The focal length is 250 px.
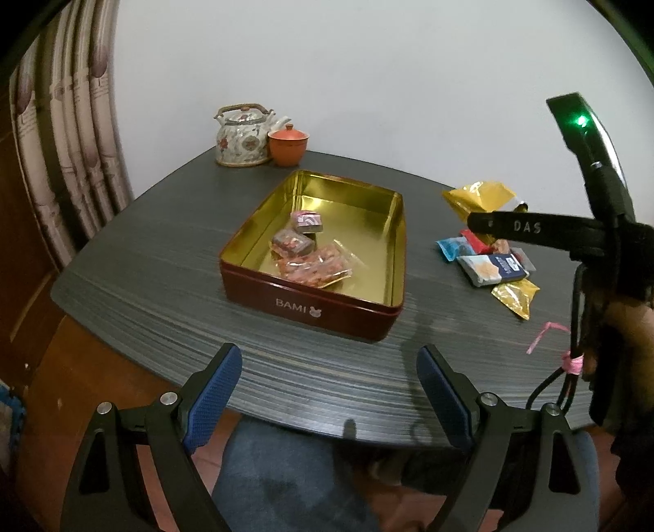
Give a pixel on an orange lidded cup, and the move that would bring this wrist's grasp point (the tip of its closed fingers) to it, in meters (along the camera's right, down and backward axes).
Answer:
(287, 145), offset (-0.082, -0.296, -0.322)

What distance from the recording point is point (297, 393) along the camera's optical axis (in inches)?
7.61

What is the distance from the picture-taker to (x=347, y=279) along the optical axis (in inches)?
11.37

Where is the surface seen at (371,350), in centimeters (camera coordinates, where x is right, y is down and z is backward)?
(4.1, 7.1, -23.2)

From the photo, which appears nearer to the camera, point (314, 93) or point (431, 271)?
point (431, 271)

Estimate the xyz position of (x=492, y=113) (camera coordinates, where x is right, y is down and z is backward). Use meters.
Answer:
(0.392, -0.389, -0.409)

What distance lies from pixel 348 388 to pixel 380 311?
0.073m

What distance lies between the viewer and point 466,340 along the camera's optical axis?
0.252 metres

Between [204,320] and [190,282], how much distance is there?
2.28 inches

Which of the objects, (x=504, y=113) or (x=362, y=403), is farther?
(x=504, y=113)

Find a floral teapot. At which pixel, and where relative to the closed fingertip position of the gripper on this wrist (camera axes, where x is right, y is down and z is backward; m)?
[241, 138], offset (-0.176, -0.315, -0.307)

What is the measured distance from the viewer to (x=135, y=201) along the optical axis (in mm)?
358

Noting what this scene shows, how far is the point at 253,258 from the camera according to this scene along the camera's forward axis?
0.946 feet

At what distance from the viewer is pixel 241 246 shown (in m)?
0.264

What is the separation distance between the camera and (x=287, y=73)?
17.76 inches

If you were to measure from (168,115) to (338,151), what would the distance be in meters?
0.552

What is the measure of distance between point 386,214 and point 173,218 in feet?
1.126

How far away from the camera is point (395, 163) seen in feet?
1.872

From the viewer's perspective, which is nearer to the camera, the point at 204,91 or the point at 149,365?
the point at 149,365
